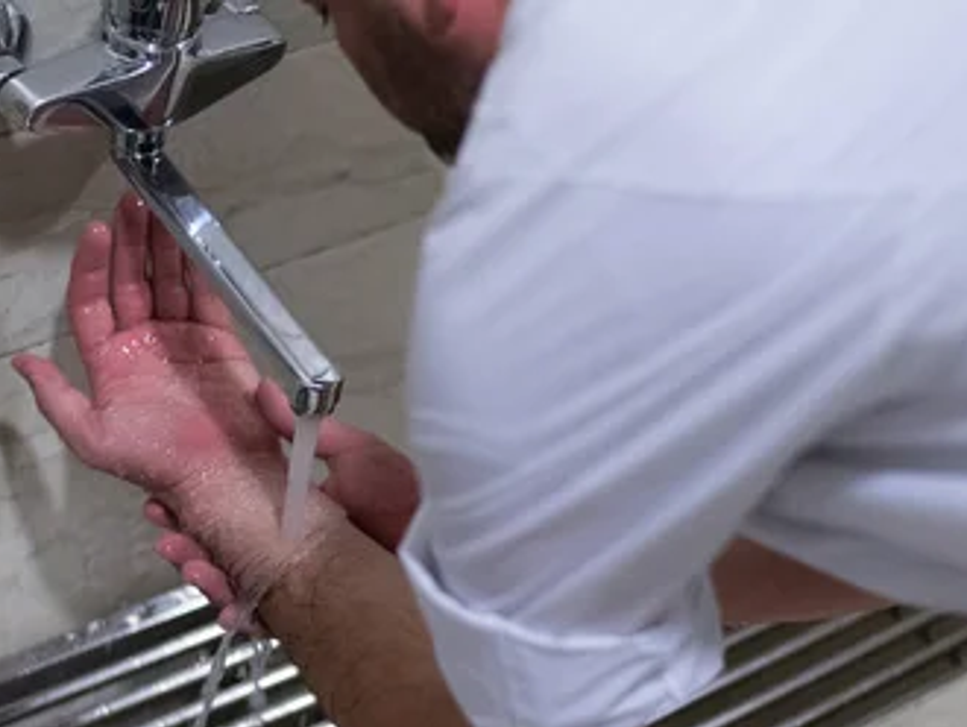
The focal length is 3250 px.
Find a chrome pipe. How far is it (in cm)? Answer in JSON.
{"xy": [230, 274], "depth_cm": 167.3}
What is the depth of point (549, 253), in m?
1.220
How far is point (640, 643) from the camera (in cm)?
130.5
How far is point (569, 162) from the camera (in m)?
1.213
